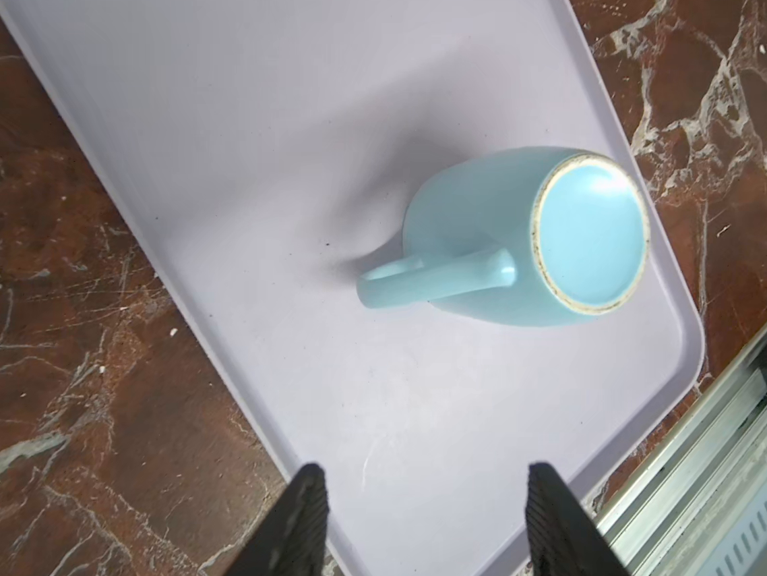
A puck slides from the light blue mug horizontally toward the right border of the image. Will it go over the image's central vertical line? Answer: no
Is it false that the light blue mug sits right of the photo's centre? Answer: no
